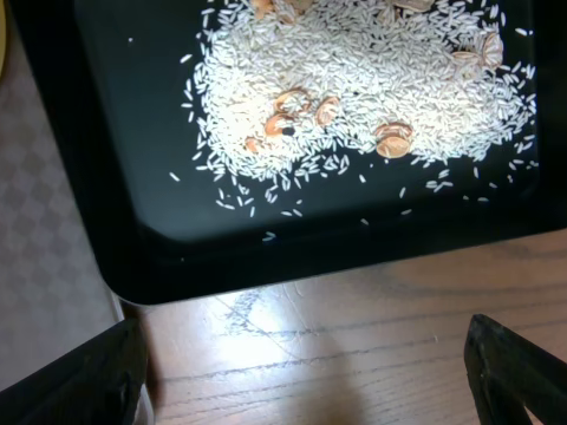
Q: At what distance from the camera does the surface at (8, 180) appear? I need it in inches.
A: Approximately 9.2 in.
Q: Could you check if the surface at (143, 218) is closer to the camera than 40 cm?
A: Yes
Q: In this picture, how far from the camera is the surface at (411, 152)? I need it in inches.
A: That's 8.9 in.
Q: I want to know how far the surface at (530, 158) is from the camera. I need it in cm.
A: I'd estimate 22.7 cm.
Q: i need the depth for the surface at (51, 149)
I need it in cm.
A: The surface at (51, 149) sits about 23.0 cm away.
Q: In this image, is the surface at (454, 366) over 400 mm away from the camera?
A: No
